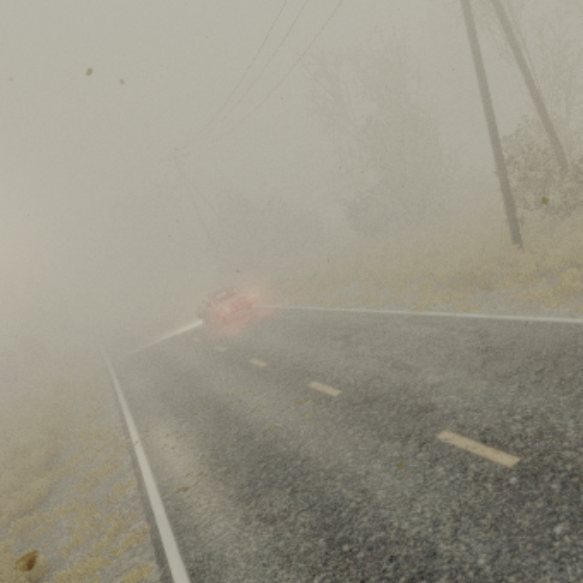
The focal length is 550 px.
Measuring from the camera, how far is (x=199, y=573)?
6.87 meters

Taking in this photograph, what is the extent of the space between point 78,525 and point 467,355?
796cm

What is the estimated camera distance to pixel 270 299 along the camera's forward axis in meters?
29.1

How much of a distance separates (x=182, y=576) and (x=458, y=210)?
26773 mm

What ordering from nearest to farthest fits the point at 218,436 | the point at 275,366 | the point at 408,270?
1. the point at 218,436
2. the point at 275,366
3. the point at 408,270

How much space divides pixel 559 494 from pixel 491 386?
2.96 m

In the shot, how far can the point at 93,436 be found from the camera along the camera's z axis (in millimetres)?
17091

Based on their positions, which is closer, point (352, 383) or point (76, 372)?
point (352, 383)

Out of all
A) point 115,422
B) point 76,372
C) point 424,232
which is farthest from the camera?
point 76,372

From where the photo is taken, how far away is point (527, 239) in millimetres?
16236

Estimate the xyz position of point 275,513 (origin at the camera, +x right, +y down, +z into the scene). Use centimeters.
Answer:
(-19, 298, 727)

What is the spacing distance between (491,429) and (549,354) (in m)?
2.15

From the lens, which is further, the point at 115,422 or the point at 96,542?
the point at 115,422

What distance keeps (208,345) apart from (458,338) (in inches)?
536

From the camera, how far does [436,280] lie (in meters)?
17.2

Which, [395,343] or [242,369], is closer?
[395,343]

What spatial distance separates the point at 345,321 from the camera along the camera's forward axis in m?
16.3

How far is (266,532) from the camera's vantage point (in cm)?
693

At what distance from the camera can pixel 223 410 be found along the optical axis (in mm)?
12892

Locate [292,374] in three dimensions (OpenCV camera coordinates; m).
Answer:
(0.09, 2.01, 13.08)
